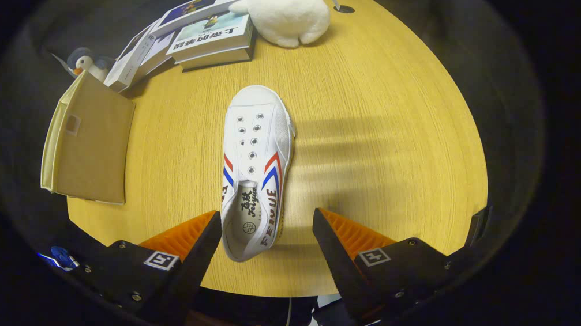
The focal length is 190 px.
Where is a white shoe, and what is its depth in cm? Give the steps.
Location: (255, 167)
Edge pixels: (222, 171), (286, 176)
Apparent span = √((286 − 222)² + (176 − 171)²) = 64 px
Real span ≈ 7.0 cm
Distance from the camera = focal length × real span ÷ apparent span = 190 × 7.0 ÷ 64 = 20.8 cm
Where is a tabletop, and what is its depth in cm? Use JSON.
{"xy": [382, 115], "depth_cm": 23.6}
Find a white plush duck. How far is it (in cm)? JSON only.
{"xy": [287, 6], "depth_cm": 22.8}
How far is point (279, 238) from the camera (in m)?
0.209
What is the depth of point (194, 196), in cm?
26.1
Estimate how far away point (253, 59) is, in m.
0.337
